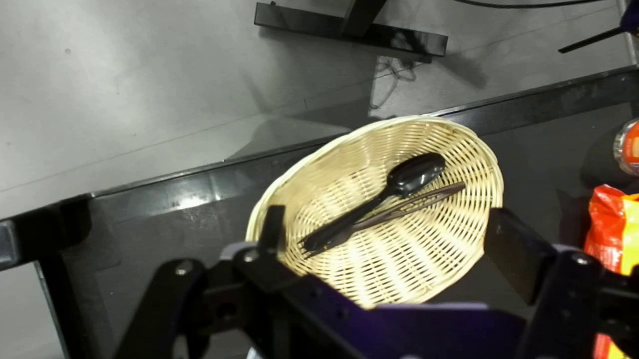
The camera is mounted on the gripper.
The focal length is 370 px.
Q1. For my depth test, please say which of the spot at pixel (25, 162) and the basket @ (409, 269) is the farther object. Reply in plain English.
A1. I think the spot at pixel (25, 162).

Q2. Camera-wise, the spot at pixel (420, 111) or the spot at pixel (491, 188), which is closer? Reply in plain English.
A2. The spot at pixel (491, 188), by the look of it.

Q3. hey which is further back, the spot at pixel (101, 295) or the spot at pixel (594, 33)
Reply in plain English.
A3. Looks like the spot at pixel (594, 33).

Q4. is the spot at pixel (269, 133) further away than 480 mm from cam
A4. Yes.

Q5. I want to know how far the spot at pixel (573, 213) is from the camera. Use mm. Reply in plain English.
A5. I'd say 386 mm.

